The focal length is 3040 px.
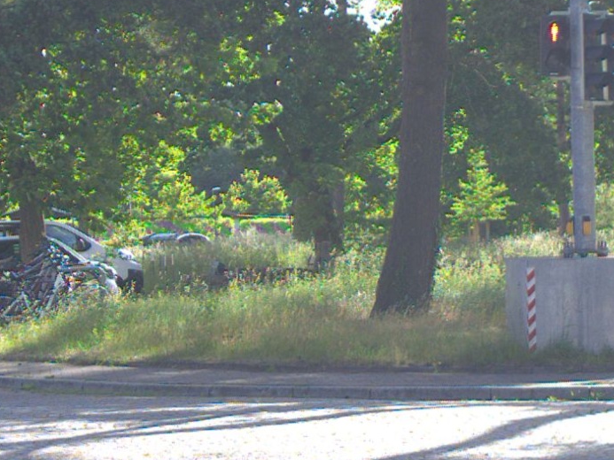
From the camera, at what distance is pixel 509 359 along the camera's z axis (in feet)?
97.5

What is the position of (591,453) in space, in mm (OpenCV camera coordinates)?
(1827, 1428, 19610)

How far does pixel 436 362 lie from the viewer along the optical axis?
2994 cm

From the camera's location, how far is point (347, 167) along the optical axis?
2732 inches

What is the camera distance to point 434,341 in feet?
101

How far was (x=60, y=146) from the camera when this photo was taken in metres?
48.7

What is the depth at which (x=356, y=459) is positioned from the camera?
1925cm

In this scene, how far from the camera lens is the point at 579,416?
75.3ft

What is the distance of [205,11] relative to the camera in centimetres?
3311

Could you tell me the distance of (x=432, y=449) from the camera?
19.9 meters
